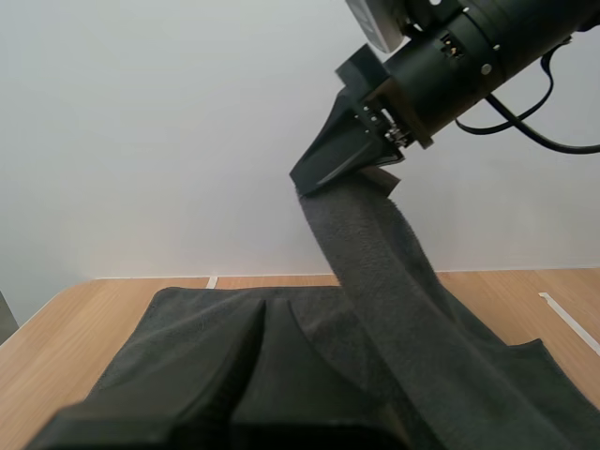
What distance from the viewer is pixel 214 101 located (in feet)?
1.42

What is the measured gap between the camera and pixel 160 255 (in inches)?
20.66

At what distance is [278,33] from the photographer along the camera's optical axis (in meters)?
0.40

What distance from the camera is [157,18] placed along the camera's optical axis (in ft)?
1.30

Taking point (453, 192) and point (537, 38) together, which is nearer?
point (537, 38)

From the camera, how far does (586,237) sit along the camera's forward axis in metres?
0.51

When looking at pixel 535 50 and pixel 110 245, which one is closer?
pixel 535 50

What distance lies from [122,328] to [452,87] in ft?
1.43

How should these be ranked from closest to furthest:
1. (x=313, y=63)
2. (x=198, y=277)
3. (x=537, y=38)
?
(x=537, y=38) < (x=313, y=63) < (x=198, y=277)

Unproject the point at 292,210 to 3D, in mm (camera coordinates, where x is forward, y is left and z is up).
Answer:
(494, 18, 16)

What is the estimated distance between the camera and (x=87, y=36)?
40.4 cm

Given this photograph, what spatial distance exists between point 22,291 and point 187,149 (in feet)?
1.18

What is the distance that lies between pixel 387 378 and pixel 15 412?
34.9cm

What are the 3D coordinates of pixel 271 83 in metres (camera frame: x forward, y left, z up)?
(0.424, 0.040, 0.162)

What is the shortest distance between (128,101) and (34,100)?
115 mm

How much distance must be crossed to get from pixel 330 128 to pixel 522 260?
17.04 inches

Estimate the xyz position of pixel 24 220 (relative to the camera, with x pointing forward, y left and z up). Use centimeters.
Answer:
(50.3, 39.2, 0.3)

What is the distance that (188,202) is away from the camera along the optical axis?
49.0cm

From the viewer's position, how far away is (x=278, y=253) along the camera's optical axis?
20.54 inches

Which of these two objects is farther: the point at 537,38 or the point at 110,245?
the point at 110,245

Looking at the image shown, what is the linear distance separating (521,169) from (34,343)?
63.1 centimetres

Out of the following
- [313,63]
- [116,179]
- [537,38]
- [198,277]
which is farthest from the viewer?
[198,277]

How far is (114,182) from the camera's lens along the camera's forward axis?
1.569 ft
